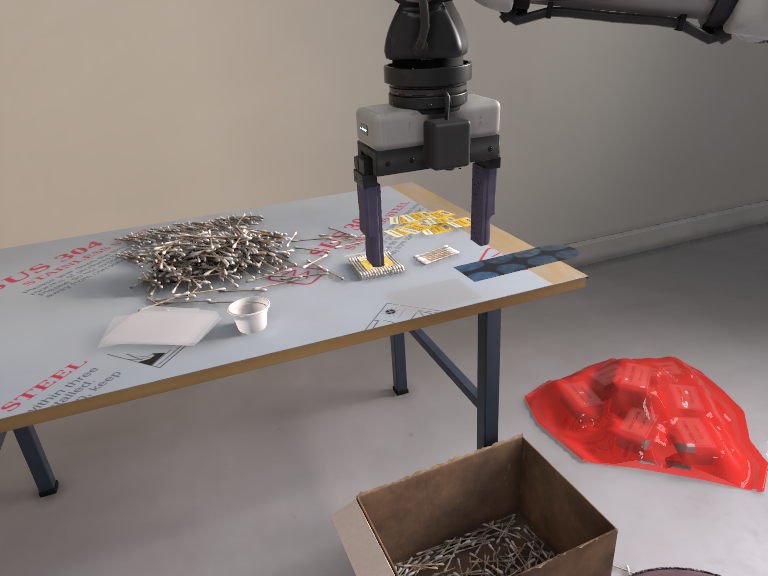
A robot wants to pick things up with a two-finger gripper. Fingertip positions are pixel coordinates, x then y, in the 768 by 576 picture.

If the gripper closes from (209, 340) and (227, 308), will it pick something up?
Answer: No

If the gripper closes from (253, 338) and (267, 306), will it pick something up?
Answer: Yes

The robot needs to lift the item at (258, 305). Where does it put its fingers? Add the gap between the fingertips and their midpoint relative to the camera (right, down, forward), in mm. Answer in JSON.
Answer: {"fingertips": [[222, 327], [280, 316]], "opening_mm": 75, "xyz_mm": [-173, 45, 732]}

